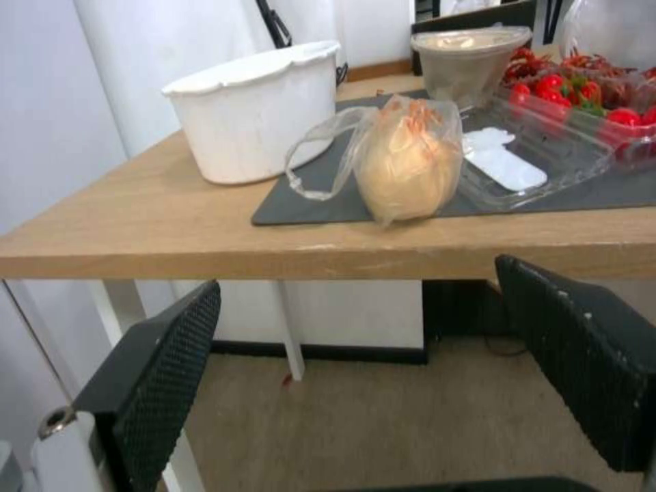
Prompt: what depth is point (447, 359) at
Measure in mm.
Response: 1075mm.

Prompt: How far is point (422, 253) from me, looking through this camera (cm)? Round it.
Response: 24cm.

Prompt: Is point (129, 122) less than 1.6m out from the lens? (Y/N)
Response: Y.

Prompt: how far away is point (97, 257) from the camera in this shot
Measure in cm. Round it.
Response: 34cm.

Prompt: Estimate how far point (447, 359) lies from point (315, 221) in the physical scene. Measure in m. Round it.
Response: 0.92m.

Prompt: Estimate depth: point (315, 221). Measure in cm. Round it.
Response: 30cm.

